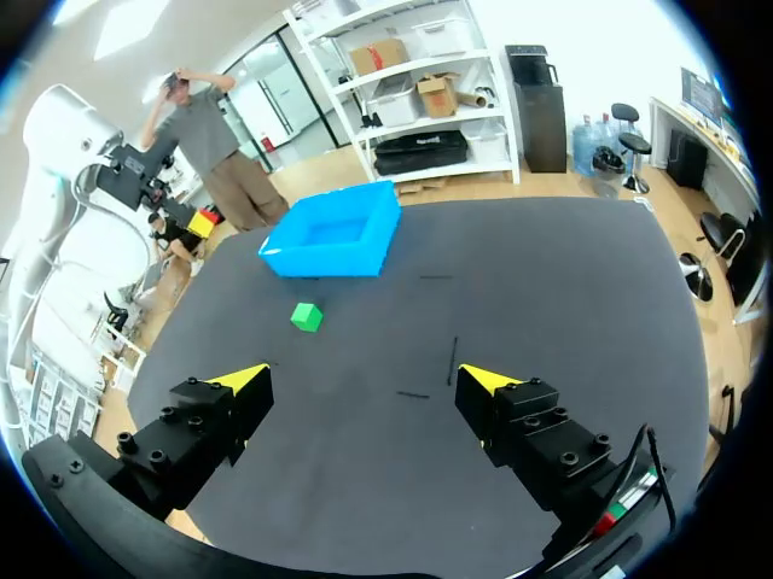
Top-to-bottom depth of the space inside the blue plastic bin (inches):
3
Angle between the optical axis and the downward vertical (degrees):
43
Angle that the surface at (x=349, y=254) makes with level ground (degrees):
88
